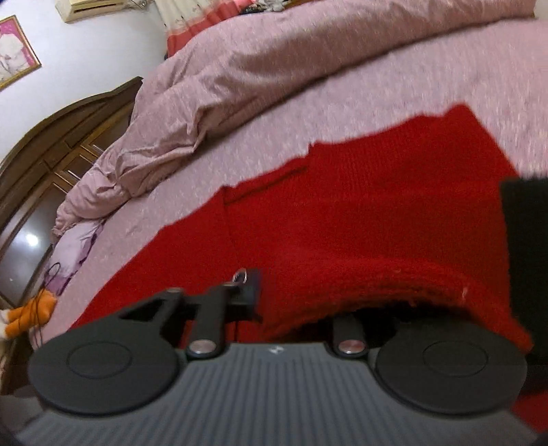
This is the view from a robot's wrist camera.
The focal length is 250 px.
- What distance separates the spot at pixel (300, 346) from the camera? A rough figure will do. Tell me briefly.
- Somewhere near 0.06 metres.
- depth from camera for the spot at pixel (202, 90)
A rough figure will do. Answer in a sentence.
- Its depth is about 0.51 metres.
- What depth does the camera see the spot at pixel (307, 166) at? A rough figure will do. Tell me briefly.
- 0.28 metres from the camera.
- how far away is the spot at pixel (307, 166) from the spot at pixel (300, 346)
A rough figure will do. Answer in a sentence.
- That's roughly 0.24 metres.
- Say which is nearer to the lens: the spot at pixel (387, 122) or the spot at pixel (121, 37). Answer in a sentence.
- The closer one is the spot at pixel (387, 122).
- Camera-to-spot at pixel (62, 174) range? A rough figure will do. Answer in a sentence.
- The camera is 1.01 metres from the spot at pixel (62, 174).
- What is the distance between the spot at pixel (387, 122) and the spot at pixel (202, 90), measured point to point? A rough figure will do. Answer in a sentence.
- It comes to 0.42 metres.
